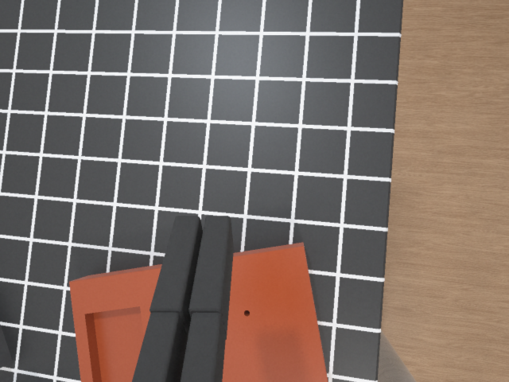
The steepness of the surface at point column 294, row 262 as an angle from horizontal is 0 degrees.
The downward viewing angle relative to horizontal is 81 degrees.
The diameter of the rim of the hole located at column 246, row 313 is 4 mm.
